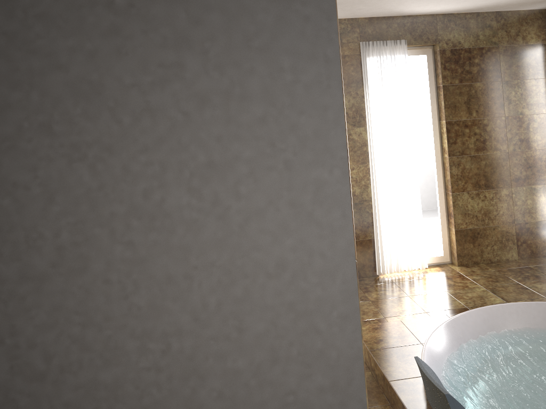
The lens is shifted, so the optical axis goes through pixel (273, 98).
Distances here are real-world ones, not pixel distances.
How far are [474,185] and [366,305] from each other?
1.70m

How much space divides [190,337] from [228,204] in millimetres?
147

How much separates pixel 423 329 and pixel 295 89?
10.2 feet

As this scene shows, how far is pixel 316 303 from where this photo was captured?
0.51 m

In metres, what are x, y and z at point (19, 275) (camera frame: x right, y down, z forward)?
(-0.26, 0.18, 0.48)

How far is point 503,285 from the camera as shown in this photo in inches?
156

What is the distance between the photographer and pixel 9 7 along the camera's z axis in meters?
0.49

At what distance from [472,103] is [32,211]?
4688mm

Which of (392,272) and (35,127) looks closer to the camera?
(35,127)

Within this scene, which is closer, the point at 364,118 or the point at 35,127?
the point at 35,127

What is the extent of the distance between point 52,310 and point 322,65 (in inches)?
15.4

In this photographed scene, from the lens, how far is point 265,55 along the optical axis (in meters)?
0.52

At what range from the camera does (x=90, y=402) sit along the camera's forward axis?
19.0 inches

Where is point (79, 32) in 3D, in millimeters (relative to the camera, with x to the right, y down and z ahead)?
(-209, -71, 497)

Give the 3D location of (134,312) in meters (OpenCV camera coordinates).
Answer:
(-0.15, 0.23, 0.49)

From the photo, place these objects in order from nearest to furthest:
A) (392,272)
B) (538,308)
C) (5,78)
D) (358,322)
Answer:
(5,78) < (358,322) < (538,308) < (392,272)

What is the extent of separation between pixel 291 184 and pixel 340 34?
160 inches

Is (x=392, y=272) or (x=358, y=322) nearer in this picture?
(x=358, y=322)

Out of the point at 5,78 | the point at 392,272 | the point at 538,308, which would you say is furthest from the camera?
the point at 392,272

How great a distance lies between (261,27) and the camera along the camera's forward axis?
1.71ft

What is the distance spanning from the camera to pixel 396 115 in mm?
4499

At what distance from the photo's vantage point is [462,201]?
14.9 ft

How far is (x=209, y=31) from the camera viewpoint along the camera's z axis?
1.69 feet
